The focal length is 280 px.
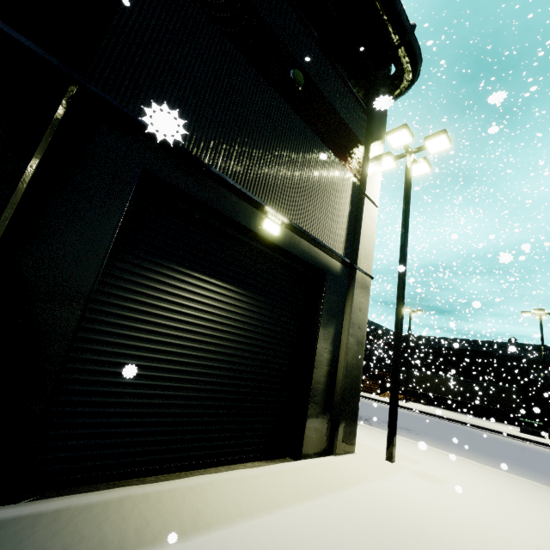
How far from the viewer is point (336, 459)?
646 cm

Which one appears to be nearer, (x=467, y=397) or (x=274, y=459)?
(x=274, y=459)

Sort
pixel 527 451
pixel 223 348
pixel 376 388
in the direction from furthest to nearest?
pixel 376 388
pixel 527 451
pixel 223 348

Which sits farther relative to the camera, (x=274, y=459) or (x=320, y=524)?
(x=274, y=459)

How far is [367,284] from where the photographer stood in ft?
27.6

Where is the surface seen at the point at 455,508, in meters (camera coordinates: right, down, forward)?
(3.32, 4.29, 5.05)

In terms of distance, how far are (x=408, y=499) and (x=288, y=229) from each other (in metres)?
5.74

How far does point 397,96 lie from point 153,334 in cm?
1322

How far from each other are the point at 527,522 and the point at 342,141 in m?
9.62

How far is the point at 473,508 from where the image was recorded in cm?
521

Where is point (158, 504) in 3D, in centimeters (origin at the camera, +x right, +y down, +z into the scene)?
(-145, 284, 342)

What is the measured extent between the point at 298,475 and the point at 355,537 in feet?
5.63

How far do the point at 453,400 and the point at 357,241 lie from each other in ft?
104

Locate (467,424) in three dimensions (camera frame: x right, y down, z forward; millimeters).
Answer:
(14744, 11445, 21109)

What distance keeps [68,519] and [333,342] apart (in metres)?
5.84

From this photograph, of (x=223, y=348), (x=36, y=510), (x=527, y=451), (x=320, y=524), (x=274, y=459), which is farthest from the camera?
(x=527, y=451)

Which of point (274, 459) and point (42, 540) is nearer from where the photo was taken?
point (42, 540)

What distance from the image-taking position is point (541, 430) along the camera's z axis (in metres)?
21.0

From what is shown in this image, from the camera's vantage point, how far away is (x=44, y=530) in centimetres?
264

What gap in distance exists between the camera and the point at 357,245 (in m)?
8.25

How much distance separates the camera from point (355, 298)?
786 centimetres

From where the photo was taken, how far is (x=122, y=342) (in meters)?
4.17

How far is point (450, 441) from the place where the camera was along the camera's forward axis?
1340 centimetres
